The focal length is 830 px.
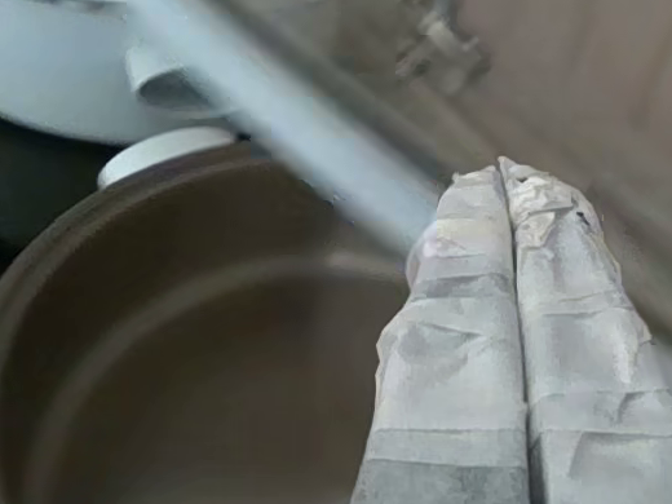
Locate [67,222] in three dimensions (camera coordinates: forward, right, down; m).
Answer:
(0.363, -0.112, -0.013)

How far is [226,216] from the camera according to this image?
0.426m

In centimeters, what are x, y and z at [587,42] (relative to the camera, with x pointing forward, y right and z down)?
(54.9, 17.3, -14.5)

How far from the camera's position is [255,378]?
0.430 metres

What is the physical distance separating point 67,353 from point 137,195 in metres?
0.075

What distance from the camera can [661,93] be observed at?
0.500m

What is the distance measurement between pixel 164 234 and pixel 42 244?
0.067 m

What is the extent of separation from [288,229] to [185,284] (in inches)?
2.38

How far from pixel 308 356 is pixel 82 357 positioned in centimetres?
11.3

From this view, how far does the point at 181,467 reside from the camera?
15.54 inches

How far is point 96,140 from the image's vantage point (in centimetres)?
59.3

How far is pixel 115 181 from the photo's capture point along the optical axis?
418 millimetres

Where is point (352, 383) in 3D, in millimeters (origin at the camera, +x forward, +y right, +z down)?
(436, 9, 68)

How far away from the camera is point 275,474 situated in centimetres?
40.1

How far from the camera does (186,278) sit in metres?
0.429

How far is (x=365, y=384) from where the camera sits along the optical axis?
436 millimetres
